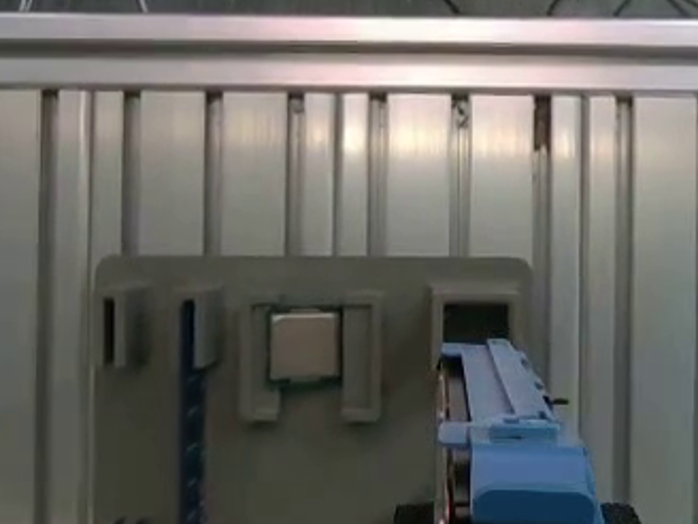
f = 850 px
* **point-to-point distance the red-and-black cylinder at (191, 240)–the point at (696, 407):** not in view
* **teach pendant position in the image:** can't see any teach pendant
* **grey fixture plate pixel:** (309, 510)
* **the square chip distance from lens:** 39.8 cm
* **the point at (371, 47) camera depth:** 40.8 cm
